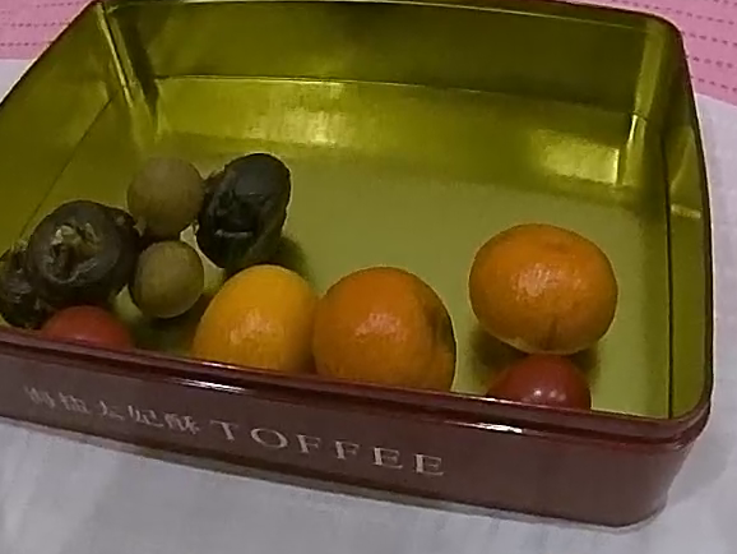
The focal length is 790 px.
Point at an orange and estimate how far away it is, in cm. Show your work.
Location: (541, 287)
Opposite edges: (469, 289), (616, 289)
Apparent size = 616 - 469 = 147 px
Real size ≈ 4.1 cm
Depth = focal length * real size / apparent size = 790 * 4.1 / 147 = 22.0 cm
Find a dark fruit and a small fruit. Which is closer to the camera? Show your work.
Dark fruit: pixel (242, 212), depth ≈ 23.0 cm
Small fruit: pixel (256, 322), depth ≈ 20.7 cm
Comparison: 20.7 < 23.0
Closer: small fruit
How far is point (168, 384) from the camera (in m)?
0.188
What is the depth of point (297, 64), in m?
0.308
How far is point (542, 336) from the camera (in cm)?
21.0
